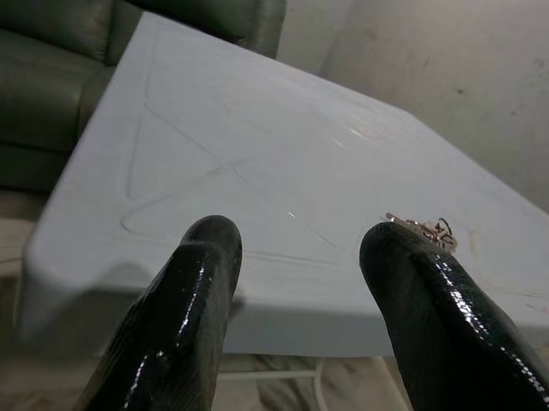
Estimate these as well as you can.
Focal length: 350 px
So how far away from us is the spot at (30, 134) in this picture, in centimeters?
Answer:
91.2
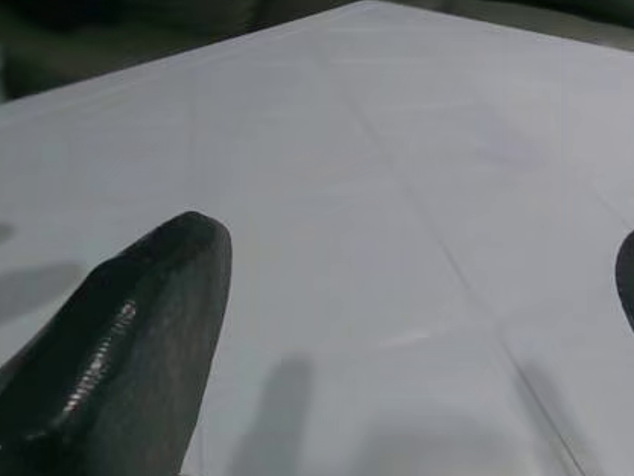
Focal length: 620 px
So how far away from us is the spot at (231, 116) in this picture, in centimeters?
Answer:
39.4
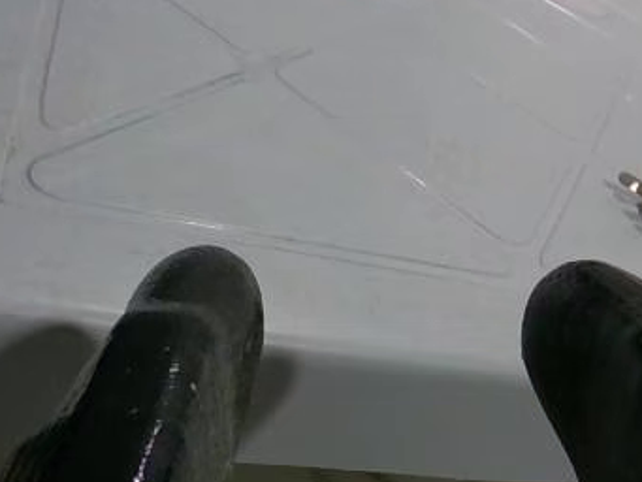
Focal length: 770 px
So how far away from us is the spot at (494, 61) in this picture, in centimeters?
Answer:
36.2
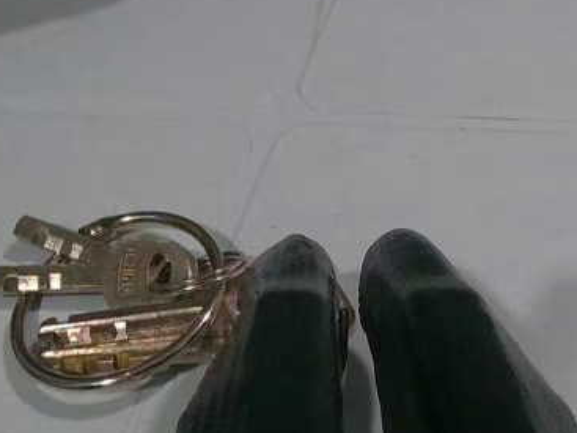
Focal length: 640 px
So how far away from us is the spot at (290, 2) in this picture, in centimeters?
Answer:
19.9
